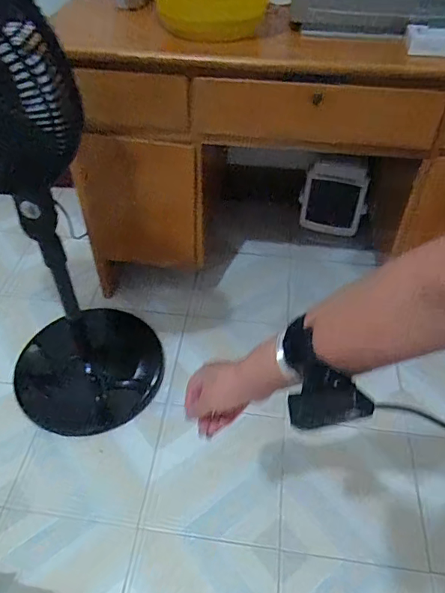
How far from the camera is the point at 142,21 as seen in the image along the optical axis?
40.21 inches

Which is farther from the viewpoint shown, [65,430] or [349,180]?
[349,180]

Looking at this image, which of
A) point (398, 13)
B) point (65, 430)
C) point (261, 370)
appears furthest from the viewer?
point (65, 430)

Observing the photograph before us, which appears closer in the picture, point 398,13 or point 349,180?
point 398,13

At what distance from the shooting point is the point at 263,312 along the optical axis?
56.63 inches

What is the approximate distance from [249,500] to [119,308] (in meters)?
0.674

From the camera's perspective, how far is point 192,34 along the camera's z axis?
0.971 meters

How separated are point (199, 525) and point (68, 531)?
0.279m

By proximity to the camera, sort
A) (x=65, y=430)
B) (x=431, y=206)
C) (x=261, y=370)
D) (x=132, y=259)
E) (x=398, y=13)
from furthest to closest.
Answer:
(x=132, y=259)
(x=65, y=430)
(x=431, y=206)
(x=398, y=13)
(x=261, y=370)

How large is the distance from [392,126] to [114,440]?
93.0 cm

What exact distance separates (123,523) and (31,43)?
924mm

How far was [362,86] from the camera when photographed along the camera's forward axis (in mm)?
883

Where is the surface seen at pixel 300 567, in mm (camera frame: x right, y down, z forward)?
(155, 544, 978)

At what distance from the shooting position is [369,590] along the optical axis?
957 mm

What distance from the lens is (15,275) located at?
147.8 centimetres

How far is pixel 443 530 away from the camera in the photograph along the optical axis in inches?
40.71

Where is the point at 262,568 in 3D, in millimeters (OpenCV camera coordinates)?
(80, 548, 979)

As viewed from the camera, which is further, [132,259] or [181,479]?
[132,259]

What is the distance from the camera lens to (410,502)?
3.533 feet

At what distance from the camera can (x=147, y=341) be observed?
4.398 feet

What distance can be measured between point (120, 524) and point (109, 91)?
915mm

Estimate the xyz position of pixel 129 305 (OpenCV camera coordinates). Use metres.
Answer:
(-0.280, 0.025, 1.428)

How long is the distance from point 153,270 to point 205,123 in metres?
0.518
